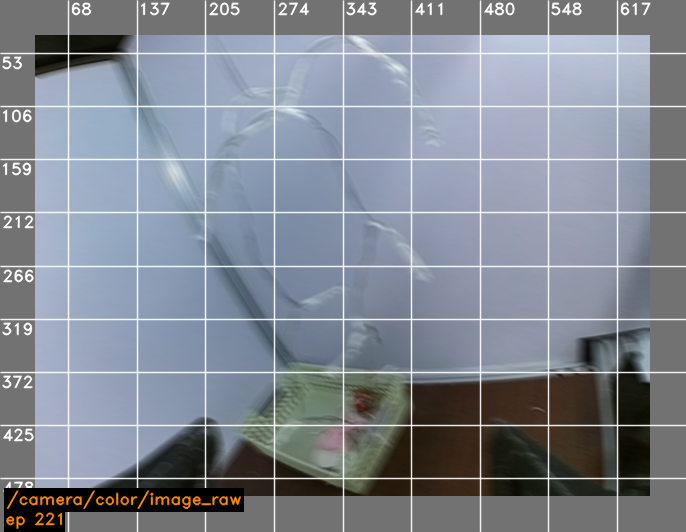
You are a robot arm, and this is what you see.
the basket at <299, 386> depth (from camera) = 69.7 cm
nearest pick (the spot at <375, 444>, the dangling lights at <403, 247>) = the spot at <375, 444>
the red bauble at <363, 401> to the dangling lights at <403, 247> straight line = 28.9 cm
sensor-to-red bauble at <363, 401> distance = 56.8 cm
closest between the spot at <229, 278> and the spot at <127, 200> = the spot at <127, 200>
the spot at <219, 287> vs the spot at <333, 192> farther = the spot at <219, 287>
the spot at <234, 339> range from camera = 74.0 cm
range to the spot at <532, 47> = 29.3 cm
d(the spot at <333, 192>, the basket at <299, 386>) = 43.1 cm
